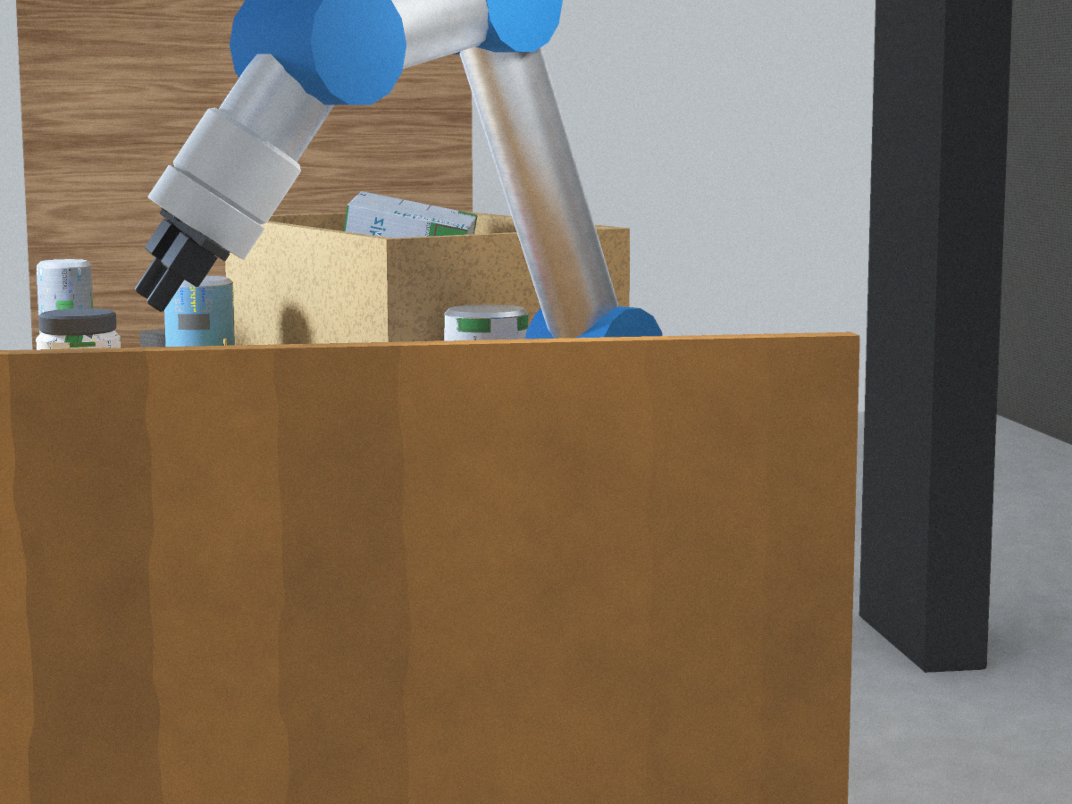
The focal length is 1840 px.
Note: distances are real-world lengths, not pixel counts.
The distance from the spot at pixel [45, 325] to the spot at pixel [226, 645] is 0.4m.
Seen from the camera, the spot at pixel [389, 334] lies at a depth of 1.6m.
The spot at pixel [421, 314] and the spot at pixel [1056, 541] differ in depth, and the closer of them is the spot at pixel [421, 314].
